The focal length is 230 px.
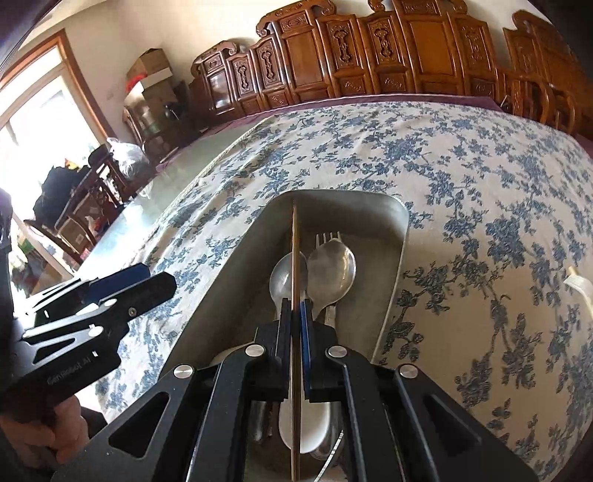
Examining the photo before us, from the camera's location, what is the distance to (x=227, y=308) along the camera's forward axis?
17.2 centimetres

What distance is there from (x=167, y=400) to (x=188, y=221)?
34.2cm

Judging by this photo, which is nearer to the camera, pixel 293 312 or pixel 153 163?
pixel 293 312

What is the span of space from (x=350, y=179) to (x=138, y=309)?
26.9 centimetres

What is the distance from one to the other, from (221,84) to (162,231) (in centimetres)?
152.7

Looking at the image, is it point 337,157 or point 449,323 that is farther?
point 337,157

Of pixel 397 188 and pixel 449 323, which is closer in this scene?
pixel 449 323

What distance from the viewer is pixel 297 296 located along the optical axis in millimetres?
129

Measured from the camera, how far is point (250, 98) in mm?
1274

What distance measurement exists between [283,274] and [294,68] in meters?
1.370

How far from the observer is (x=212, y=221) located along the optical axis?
32.6 cm

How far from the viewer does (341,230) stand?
20.8 cm

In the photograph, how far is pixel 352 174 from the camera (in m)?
0.286

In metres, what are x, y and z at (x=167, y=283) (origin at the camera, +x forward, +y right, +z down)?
(0.128, -0.081, 0.021)

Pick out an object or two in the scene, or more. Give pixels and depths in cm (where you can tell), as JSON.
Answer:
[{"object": "white spoon", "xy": [315, 426], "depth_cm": 10.0}, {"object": "fork", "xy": [331, 314], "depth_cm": 16.2}, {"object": "metal tray", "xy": [403, 222]}, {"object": "thin wooden chopstick", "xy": [294, 252]}]

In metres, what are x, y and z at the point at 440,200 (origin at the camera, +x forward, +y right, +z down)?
(0.208, 0.158, -0.054)

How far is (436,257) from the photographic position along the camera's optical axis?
0.171 metres

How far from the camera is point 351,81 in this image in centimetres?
93.5
